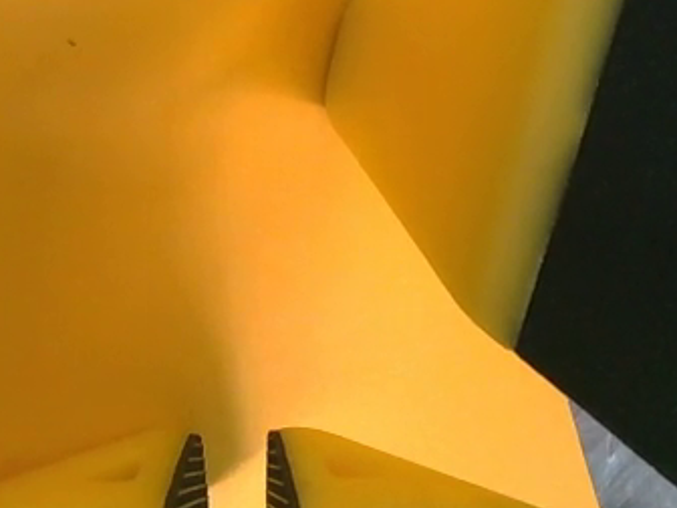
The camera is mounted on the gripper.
Quick one: pixel (21, 81) or pixel (607, 500), which is farther out from the camera?
Answer: pixel (607, 500)
Estimate the distance between the camera and pixel (109, 323). (Unit: centimetres)
Answer: 8.2
is pixel (71, 353) further away than 4 centimeters from cam
Answer: Yes.
Roughly how far is pixel (144, 45) from pixel (607, 500) in the actual scene? (Unit: centimetres)
Answer: 15.3
